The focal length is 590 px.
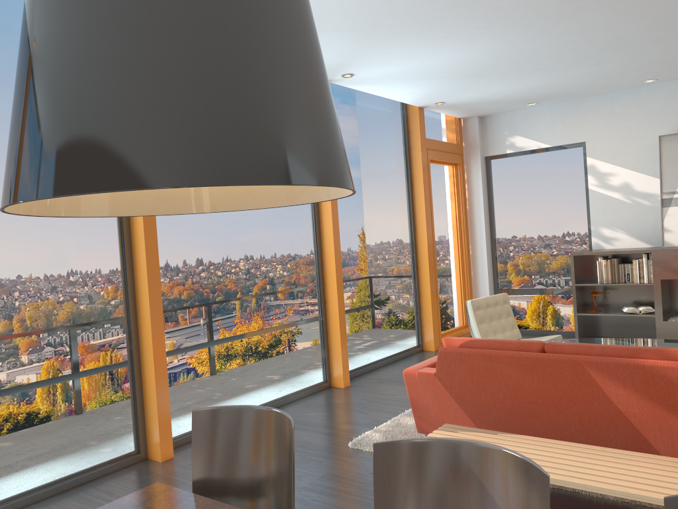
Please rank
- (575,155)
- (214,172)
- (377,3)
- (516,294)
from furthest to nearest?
(516,294) > (575,155) > (377,3) > (214,172)

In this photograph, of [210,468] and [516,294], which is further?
[516,294]

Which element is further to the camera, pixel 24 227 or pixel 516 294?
pixel 516 294

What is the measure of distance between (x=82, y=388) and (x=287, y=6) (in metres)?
3.80

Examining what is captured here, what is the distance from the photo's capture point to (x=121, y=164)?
73 centimetres

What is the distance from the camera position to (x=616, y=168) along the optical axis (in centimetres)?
747

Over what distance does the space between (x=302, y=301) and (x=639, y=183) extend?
15.0ft

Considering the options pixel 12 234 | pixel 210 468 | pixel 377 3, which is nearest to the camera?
pixel 210 468

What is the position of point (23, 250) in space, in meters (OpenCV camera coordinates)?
(-2.02, 0.01, 3.75)

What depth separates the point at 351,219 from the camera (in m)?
6.59

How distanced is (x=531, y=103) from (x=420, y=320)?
322cm

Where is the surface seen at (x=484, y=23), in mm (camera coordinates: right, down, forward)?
(1155, -1785, 4646)

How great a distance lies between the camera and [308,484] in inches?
146

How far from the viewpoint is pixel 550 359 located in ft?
10.7

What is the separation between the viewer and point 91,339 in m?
4.08

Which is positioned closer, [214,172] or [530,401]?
[214,172]

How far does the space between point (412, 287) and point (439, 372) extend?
3880 millimetres

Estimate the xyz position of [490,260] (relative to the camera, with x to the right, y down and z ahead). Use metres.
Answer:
(2.22, 0.17, 8.57)

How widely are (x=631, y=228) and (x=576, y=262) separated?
861 mm

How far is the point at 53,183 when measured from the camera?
75 cm

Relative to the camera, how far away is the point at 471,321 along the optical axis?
5834 mm

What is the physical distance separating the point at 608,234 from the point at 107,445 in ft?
20.9

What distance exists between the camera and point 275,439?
6.44 ft
